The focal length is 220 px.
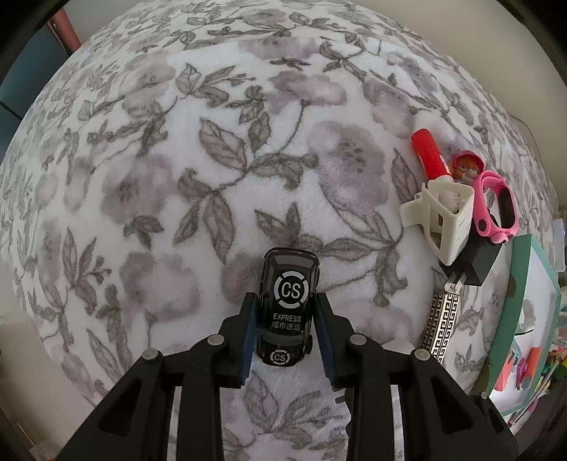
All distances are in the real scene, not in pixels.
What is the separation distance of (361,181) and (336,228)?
0.131 ft

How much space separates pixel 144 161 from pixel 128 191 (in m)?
0.03

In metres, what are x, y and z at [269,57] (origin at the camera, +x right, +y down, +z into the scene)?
(-0.012, -0.176, 0.150)

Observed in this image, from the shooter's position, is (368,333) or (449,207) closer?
(449,207)

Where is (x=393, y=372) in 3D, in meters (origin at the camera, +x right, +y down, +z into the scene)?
(0.042, 0.048, 0.063)

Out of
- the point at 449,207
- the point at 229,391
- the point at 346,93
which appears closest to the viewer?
the point at 449,207

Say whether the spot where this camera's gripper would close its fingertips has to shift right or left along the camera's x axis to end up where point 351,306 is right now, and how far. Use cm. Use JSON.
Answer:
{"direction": "right", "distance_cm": 4.4}

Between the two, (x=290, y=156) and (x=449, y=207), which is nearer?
(x=449, y=207)

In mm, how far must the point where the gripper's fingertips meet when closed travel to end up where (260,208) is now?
59

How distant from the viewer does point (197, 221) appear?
0.13 meters

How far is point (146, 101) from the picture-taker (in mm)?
139

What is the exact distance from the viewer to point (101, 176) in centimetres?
13.0

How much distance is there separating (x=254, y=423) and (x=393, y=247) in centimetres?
16.2

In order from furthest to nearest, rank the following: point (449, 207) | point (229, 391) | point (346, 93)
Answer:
point (346, 93) > point (229, 391) > point (449, 207)

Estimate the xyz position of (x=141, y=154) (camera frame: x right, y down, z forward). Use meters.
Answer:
(-0.110, -0.070, 0.134)

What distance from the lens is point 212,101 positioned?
0.467 feet

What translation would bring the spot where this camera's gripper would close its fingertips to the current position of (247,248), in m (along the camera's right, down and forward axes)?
(-0.021, -0.032, 0.001)

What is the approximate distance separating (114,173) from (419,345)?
10.92 inches

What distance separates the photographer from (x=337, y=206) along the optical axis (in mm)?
139

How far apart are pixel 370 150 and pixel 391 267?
0.09 metres

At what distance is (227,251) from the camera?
131 mm

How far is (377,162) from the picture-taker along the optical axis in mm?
144

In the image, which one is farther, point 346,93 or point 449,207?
point 346,93

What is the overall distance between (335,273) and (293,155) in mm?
84

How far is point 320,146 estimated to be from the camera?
143 millimetres

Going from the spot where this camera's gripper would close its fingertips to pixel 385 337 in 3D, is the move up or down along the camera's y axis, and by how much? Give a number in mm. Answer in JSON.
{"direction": "down", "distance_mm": 31}

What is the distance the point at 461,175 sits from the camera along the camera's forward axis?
12.8 cm
